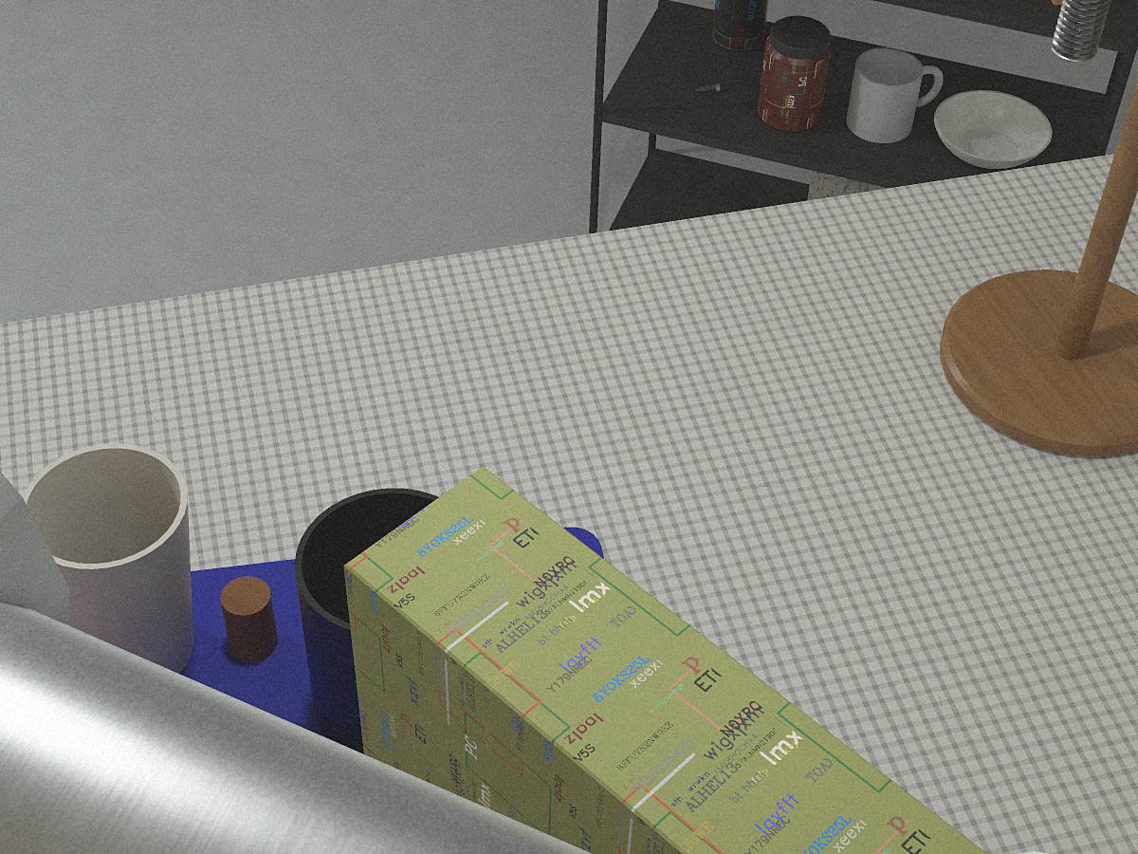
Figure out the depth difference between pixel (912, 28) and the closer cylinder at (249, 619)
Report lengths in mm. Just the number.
1894
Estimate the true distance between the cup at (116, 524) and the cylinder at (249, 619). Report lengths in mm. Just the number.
79
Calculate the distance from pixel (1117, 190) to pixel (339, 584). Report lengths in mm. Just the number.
452
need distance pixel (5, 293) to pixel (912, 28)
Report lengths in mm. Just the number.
1413
